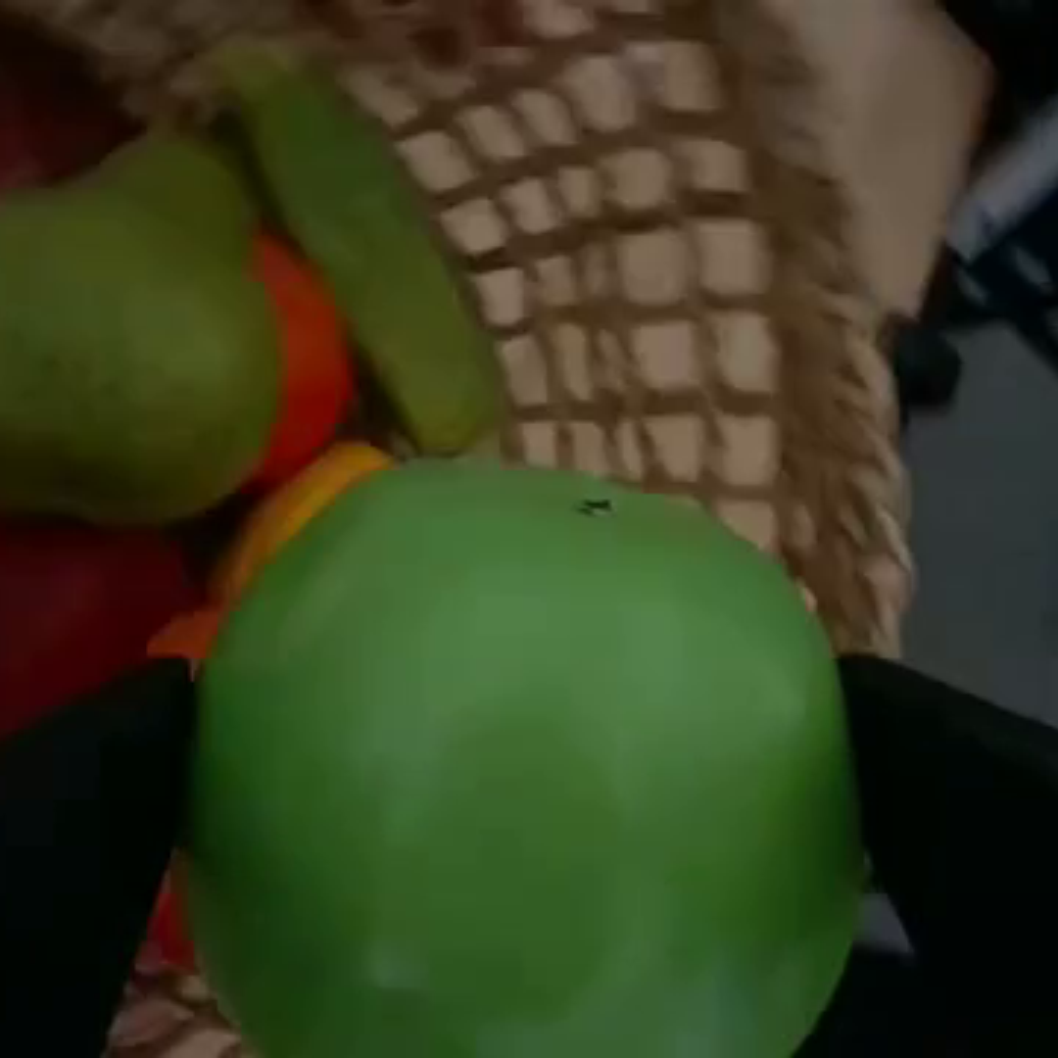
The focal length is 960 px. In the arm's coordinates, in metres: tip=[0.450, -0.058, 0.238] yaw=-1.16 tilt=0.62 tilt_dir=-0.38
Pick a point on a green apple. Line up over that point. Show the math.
Green apple: at (515, 747)
Going straight down, the gripper lands at: (524, 704)
Gap right in the picture ~ -0.016 m
Gap up in the picture ~ -0.001 m
Picture right, in the arm's axes = (cos(yaw), sin(yaw)) = (cos(-1.16), sin(-1.16)) = (0.399, -0.917)
Picture up, in the arm's axes = (-sin(yaw), cos(yaw)) = (0.917, 0.399)
Move = gap right * picture right + gap up * picture up = -0.016 * (0.399, -0.917) + (-0.001) * (0.917, 0.399) = (-0.007, 0.014) m
Target = tip + move = (0.450, -0.058) + (-0.007, 0.014) = (0.443, -0.044) m
Length of the move = sqrt((-0.007)**2 + 0.014**2) = 0.016 m
Lined up before moving (within 0.02 m)? 0.016 < 0.02, so yes
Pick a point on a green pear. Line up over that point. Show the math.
Green pear: at (77, 348)
Going straight down, the gripper lands at: (524, 704)
Gap right in the picture ~ -0.039 m
Gap up in the picture ~ 0.063 m
Picture right, in the arm's axes = (cos(yaw), sin(yaw)) = (cos(-1.16), sin(-1.16)) = (0.399, -0.917)
Picture up, in the arm's axes = (-sin(yaw), cos(yaw)) = (0.917, 0.399)
Move = gap right * picture right + gap up * picture up = -0.039 * (0.399, -0.917) + 0.063 * (0.917, 0.399) = (0.042, 0.061) m
Target = tip + move = (0.450, -0.058) + (0.042, 0.061) = (0.492, 0.003) m
Length of the move = sqrt(0.042**2 + 0.061**2) = 0.074 m
Lined up before moving (within 0.02 m)? 0.074 >= 0.02, so no
